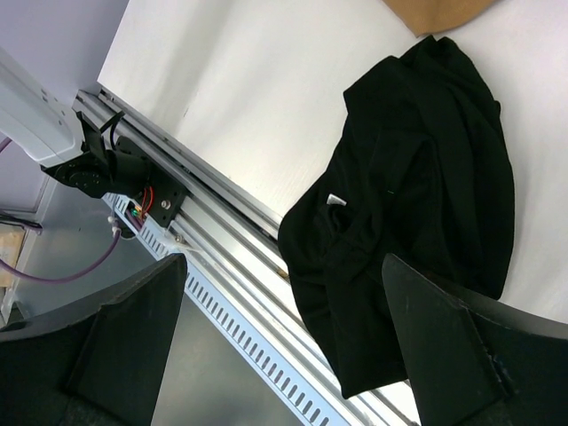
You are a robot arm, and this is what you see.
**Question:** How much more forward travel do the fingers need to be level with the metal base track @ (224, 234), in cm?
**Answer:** It's 19.4 cm.

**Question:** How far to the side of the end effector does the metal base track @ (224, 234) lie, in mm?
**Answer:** It's 80 mm left.

